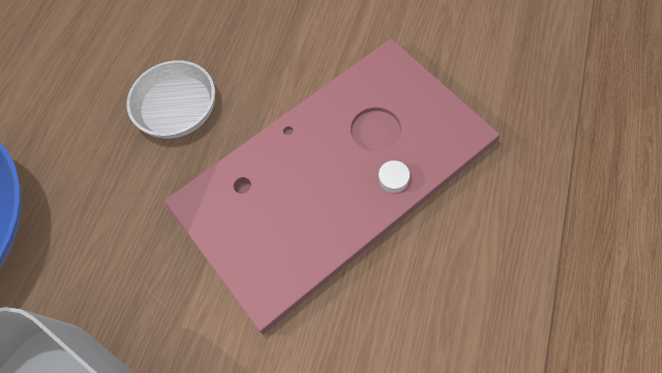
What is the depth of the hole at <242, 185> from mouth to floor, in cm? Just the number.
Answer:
1.0
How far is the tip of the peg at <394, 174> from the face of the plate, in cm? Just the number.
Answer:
0.7
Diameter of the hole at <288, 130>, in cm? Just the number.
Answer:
0.7
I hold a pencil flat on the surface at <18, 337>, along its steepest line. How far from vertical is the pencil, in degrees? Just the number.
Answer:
0
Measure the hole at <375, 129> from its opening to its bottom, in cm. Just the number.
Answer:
0.5
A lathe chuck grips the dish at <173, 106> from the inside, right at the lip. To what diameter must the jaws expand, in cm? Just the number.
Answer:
6.2
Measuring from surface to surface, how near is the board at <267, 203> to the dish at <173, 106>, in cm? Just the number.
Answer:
3.4
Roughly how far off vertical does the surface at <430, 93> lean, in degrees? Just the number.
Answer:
90
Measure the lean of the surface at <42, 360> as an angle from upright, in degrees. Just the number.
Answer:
90
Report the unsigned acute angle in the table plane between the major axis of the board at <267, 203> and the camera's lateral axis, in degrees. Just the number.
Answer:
39
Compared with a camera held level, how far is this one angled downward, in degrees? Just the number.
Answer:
66
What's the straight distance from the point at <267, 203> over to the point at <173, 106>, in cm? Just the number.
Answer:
11.7
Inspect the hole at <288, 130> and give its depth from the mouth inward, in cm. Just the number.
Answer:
0.5
